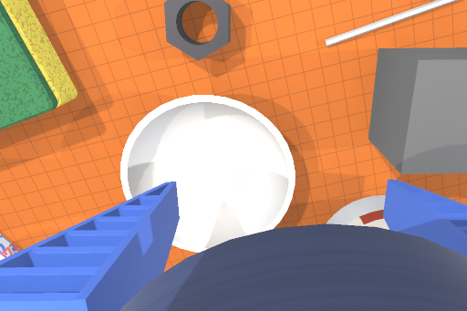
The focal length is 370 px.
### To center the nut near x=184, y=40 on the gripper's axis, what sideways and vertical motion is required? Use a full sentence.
For a straight-on approach to the nut near x=184, y=40, shift the end effector 4.0 centimetres left and 6.1 centimetres up.

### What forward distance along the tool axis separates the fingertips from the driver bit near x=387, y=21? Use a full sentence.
Only counting the approach direction, the driver bit near x=387, y=21 is forward of the fingertip plane by 3.6 centimetres.

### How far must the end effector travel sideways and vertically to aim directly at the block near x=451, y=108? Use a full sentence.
In the plane perpendicular to the gripper's axis, the tool must move to align with the block near x=451, y=108 by 6.1 centimetres right and 3.8 centimetres up.

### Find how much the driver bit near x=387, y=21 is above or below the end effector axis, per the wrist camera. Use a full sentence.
According to the wrist camera, the driver bit near x=387, y=21 sits relative to the claw's center line at 6.8 centimetres up.

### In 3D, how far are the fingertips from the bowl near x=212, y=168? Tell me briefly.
Distance from the fingertips to the bowl near x=212, y=168: 4.8 centimetres.

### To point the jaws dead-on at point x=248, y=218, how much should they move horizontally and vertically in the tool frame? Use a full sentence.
To aim the arm at point x=248, y=218, jog it 1.4 centimetres left and 2.6 centimetres down.

